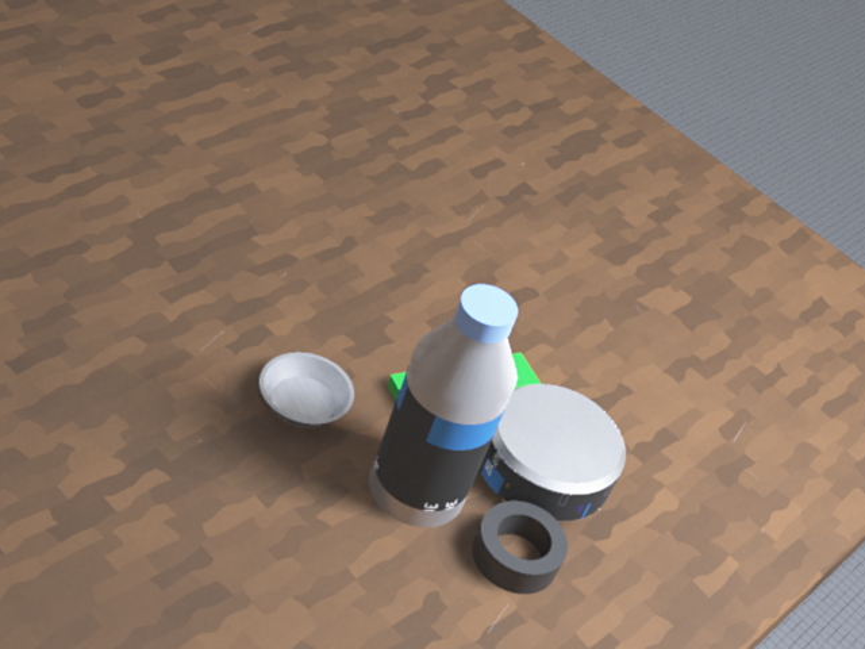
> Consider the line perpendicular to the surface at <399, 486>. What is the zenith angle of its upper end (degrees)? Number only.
90
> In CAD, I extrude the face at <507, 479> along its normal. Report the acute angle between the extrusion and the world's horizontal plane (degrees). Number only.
0
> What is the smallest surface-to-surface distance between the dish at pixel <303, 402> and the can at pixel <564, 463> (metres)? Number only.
0.08
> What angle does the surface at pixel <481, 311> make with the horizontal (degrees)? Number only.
0
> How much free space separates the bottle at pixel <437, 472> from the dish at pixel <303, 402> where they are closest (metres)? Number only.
0.03
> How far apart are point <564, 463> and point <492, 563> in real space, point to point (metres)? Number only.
0.08
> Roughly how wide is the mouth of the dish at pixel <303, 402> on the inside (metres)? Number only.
0.05
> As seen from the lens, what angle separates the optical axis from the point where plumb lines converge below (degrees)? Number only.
48
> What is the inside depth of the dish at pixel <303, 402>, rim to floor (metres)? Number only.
0.01
